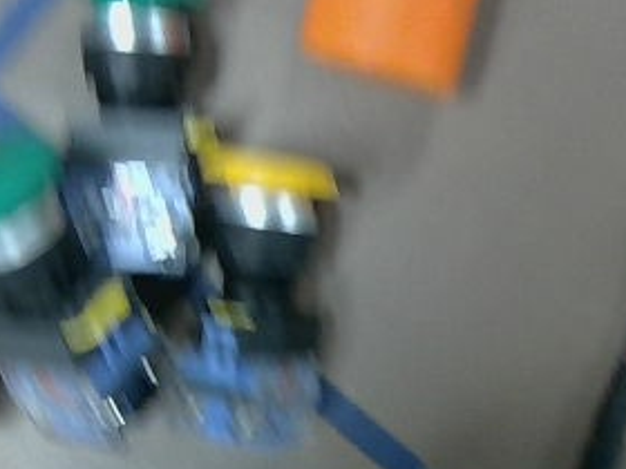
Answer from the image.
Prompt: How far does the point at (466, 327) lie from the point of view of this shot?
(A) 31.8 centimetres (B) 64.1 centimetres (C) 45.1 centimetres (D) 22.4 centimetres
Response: A

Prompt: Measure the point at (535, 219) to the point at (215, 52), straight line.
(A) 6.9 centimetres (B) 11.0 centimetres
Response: B

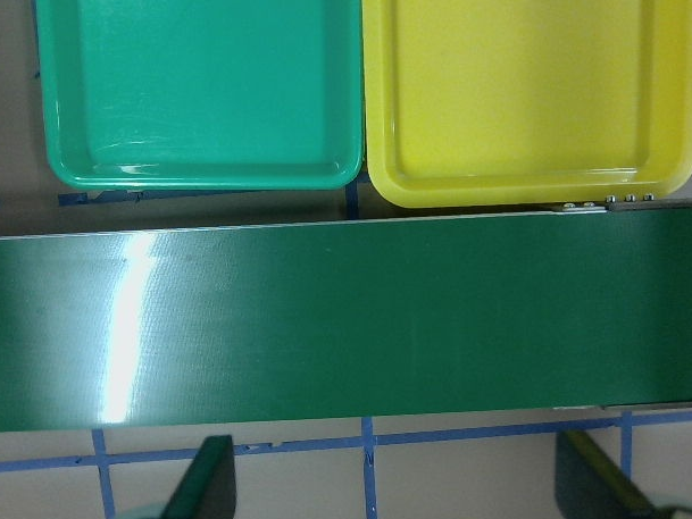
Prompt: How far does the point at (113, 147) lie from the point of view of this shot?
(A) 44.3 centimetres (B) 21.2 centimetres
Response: A

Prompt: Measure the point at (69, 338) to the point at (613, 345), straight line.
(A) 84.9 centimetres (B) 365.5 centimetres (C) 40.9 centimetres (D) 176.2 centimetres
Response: C

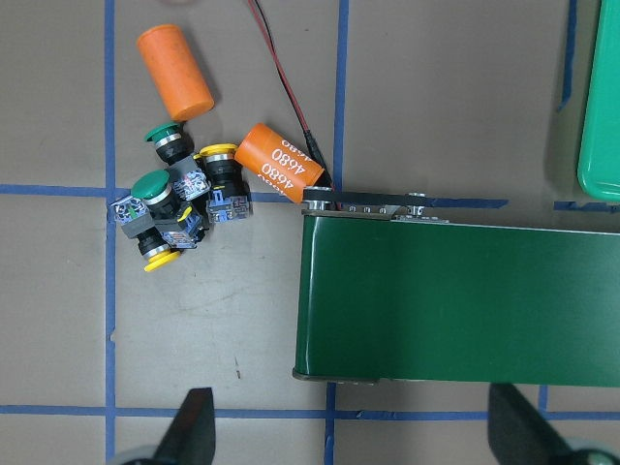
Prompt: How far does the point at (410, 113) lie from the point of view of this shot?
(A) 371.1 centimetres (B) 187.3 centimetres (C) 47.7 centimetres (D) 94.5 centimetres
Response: C

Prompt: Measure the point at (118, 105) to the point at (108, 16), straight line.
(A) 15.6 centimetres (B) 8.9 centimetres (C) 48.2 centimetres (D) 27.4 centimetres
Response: B

